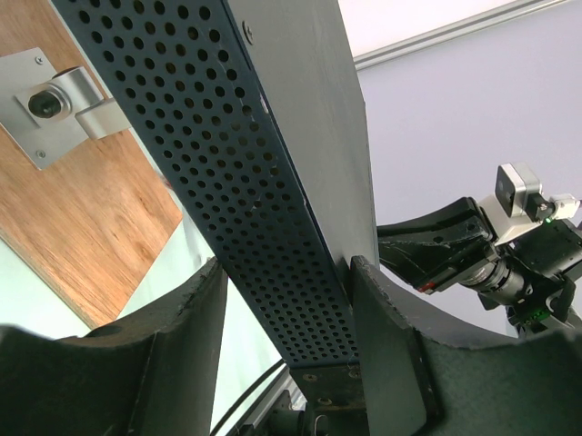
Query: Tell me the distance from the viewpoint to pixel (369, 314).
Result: That's 0.111 m.
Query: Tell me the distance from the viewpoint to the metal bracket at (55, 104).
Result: That's 0.321 m.
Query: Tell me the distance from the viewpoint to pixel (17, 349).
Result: That's 0.040 m.
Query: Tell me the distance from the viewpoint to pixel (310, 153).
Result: That's 0.132 m.
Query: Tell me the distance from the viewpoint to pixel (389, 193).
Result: That's 0.918 m.
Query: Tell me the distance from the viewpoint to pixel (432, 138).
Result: That's 0.882 m.
